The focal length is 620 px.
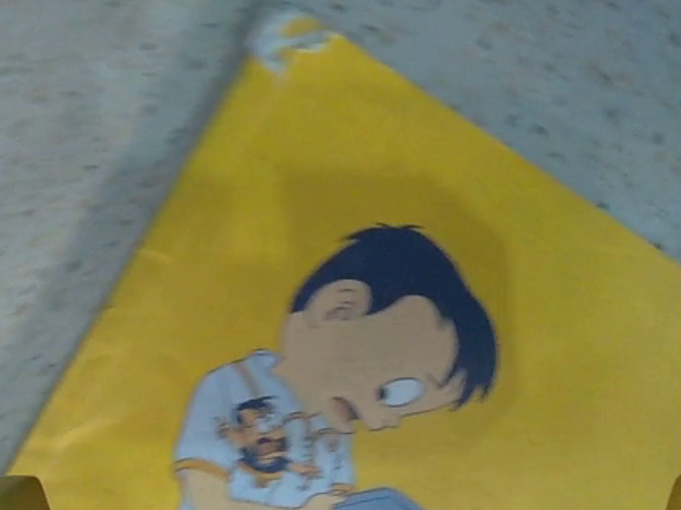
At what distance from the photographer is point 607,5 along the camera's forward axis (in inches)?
5.69

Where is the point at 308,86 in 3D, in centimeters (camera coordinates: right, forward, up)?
(-0.7, 14.0, 3.8)

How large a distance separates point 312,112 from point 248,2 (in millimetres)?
36

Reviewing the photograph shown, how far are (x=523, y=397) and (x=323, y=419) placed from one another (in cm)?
4.8

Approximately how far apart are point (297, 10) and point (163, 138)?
1.83 inches

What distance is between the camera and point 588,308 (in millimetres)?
139

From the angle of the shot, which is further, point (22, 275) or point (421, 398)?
point (22, 275)

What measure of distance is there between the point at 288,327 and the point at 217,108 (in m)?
0.054

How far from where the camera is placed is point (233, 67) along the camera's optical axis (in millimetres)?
156

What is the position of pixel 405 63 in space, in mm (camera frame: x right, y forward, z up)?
(16, 151, 46)

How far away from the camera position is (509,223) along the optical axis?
139mm

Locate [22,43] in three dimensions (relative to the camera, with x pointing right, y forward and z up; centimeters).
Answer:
(-8.2, 16.2, 5.5)

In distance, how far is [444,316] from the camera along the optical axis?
5.66 inches

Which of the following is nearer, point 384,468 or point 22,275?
point 384,468

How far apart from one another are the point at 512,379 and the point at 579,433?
0.066 feet

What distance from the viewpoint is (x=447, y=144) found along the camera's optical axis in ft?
0.455

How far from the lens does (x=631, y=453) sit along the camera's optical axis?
14.1cm

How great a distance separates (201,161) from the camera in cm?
14.6

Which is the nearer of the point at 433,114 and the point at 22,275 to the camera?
the point at 433,114

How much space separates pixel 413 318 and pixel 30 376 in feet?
0.363

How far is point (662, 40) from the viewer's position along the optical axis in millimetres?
144
